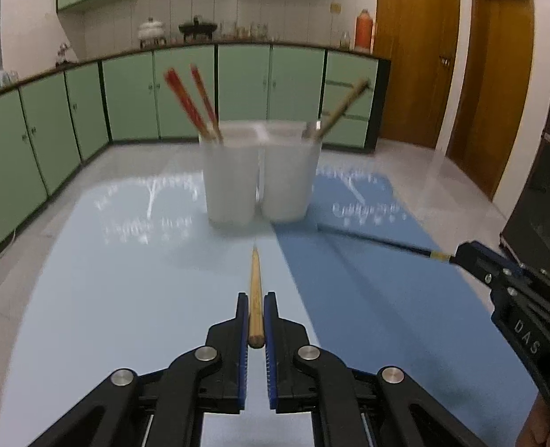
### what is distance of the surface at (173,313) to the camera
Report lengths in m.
Around 0.247 m.

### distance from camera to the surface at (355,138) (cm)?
It's about 189.7 cm away.

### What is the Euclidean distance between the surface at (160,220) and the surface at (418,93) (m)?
2.646 m or so.

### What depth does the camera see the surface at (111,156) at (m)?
About 1.757 m from the camera.

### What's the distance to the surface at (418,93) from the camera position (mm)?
Maybe 2115 mm.

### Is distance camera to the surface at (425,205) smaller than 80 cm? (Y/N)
N

